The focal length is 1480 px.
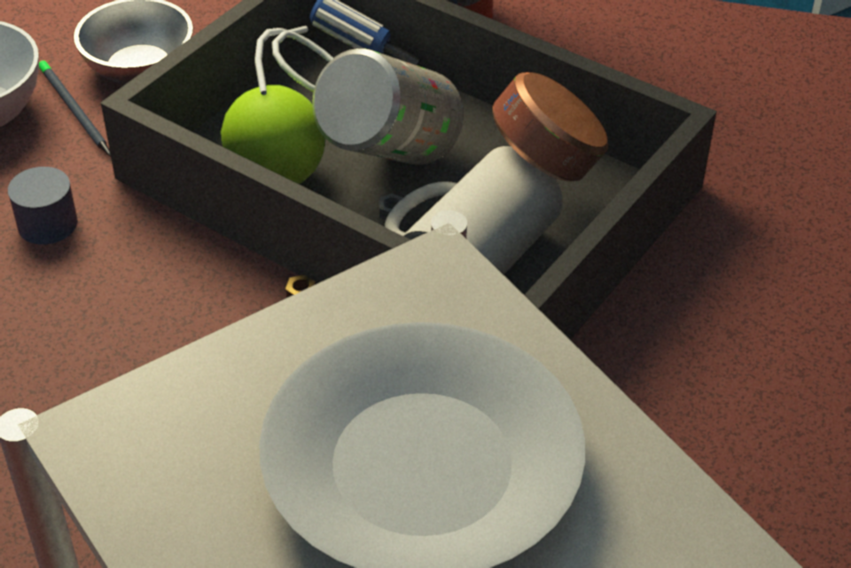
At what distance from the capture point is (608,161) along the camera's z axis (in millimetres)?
1176

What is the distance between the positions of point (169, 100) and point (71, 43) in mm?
182

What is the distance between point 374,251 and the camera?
101.6cm

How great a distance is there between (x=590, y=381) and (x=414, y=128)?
40.7cm

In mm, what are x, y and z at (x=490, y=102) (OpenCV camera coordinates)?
(54, -150, 1225)

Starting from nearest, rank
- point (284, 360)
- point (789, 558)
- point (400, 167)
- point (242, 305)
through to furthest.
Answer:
point (789, 558), point (284, 360), point (242, 305), point (400, 167)

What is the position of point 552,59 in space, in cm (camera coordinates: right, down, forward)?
(9.9, -17.4, 115.6)

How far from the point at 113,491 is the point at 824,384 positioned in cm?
53.7

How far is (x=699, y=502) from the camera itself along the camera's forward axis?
0.677 meters

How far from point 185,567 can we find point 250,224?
1.536ft

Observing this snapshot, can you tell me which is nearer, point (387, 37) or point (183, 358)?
point (183, 358)

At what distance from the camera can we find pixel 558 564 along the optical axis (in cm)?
65.3

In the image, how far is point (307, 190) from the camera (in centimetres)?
104.2

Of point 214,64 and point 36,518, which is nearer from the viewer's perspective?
point 36,518

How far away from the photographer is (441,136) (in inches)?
44.48

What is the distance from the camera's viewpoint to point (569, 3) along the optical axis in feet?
4.381

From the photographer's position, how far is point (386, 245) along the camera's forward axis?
1.004 meters

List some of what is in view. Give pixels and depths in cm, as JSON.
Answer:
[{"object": "can", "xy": [386, 107], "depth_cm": 106.2}, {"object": "pen", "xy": [74, 106], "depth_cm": 121.3}]
